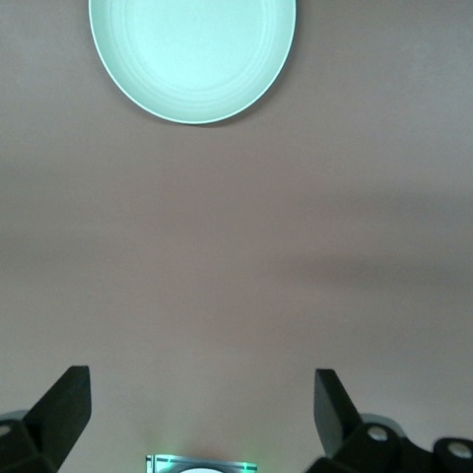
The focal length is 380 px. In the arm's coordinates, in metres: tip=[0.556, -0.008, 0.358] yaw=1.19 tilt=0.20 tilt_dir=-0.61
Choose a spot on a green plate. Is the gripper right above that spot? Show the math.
Green plate: pixel (194, 61)
Where the gripper would land: (232, 200)
Error right in the image ≈ -0.043 m
Error up in the image ≈ 0.169 m
Image right, in the arm's axes = (cos(yaw), sin(yaw)) = (cos(1.19), sin(1.19)) = (0.372, 0.928)
Image up, in the arm's axes = (-sin(yaw), cos(yaw)) = (-0.928, 0.372)
Move = error right × image right + error up × image up = -0.043 × (0.372, 0.928) + 0.169 × (-0.928, 0.372) = (-0.173, 0.023) m
Target = tip + move = (0.556, -0.008) + (-0.173, 0.023) = (0.383, 0.015) m
Length of the move = √((-0.173)² + 0.023²) = 0.175 m
Lined up (within 0.02 m)? 0.175 ≥ 0.02, so no
